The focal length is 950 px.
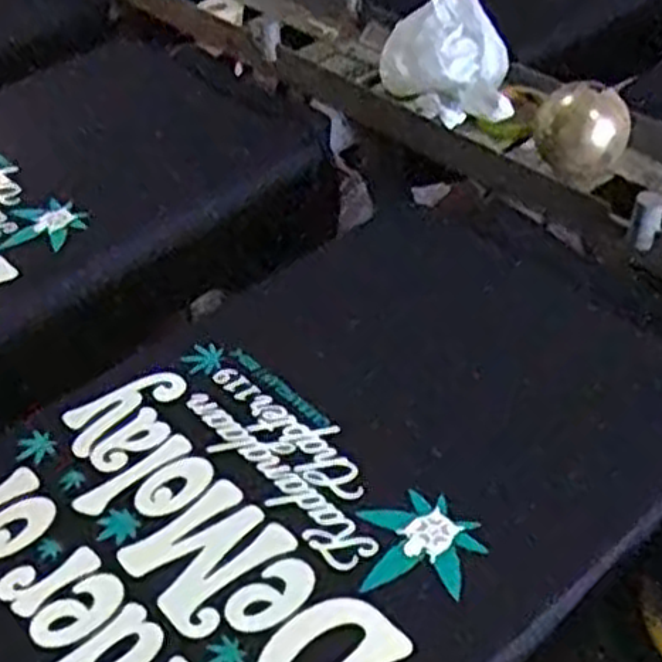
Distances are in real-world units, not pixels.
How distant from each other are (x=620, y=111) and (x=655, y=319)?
0.932 feet

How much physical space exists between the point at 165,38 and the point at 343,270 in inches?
23.36

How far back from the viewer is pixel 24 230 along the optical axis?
103.7 centimetres

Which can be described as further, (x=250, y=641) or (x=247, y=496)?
(x=247, y=496)

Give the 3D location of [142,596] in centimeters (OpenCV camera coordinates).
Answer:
(-13.5, 19.0, 67.5)

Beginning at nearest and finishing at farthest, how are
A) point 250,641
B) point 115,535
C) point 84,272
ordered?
1. point 250,641
2. point 115,535
3. point 84,272

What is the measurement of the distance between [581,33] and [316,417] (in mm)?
809

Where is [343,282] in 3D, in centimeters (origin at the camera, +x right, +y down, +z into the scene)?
(1.4, -5.2, 103.5)

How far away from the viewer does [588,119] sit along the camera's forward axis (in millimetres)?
1036

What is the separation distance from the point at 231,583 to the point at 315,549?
6.6 cm

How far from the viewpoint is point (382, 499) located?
731mm

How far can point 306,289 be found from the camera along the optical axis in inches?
39.88

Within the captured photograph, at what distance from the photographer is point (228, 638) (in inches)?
25.38

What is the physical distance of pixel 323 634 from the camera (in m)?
0.647

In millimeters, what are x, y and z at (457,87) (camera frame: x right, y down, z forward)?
(146, -283, 1123)

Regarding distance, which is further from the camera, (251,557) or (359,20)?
(359,20)

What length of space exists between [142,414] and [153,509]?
104mm

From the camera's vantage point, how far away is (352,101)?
126.7 centimetres

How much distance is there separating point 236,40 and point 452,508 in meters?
0.984

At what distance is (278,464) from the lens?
0.760 metres

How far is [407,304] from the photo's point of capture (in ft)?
3.450

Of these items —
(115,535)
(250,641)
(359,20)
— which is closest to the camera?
(250,641)

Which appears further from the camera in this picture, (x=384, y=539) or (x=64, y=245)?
(x=64, y=245)
